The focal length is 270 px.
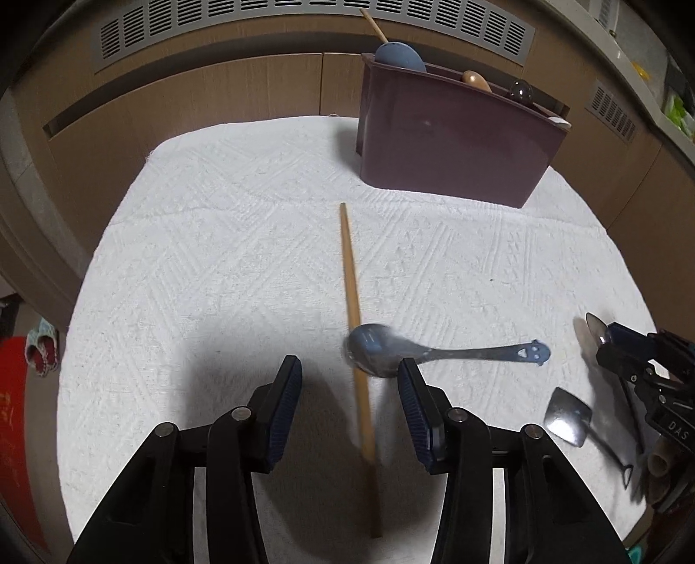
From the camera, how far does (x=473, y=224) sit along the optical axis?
19.7 centimetres

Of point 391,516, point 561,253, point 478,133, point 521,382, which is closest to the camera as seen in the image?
point 391,516

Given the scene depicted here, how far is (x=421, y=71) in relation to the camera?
0.124 m

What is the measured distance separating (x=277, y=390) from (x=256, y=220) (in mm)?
126

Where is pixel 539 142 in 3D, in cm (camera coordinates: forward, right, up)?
(15.7, 16.2, 12.9)

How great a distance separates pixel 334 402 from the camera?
0.117m

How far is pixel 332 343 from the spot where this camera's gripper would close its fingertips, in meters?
0.013

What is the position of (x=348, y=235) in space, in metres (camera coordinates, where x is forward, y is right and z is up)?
(0.173, 0.000, 0.038)

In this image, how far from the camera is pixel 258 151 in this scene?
0.228 m

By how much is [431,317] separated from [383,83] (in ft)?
0.502

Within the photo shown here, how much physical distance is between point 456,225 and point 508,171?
0.078 metres

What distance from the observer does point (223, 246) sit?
0.159 metres

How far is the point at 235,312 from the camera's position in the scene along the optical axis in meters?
0.135

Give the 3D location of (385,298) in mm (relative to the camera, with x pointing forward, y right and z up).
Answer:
(150, 20, -3)

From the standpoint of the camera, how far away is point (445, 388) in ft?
0.408

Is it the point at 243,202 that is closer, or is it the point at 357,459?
the point at 357,459

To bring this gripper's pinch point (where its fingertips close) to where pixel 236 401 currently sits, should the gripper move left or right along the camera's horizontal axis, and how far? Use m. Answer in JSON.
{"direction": "left", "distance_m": 0.052}

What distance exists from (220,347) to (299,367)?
0.045 m

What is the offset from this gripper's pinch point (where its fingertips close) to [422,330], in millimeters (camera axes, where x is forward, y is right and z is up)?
(11, 40, 14)

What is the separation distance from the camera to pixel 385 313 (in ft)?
0.476

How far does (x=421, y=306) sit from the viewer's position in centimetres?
15.0

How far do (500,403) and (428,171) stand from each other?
0.175 metres

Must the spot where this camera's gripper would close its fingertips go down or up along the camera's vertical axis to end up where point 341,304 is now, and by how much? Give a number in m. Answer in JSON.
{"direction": "up", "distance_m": 0.029}

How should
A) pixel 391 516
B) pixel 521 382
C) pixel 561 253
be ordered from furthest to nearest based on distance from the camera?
pixel 561 253
pixel 521 382
pixel 391 516

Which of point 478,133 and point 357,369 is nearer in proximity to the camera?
point 357,369

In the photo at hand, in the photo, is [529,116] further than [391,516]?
Yes

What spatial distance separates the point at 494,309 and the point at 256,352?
0.142 metres
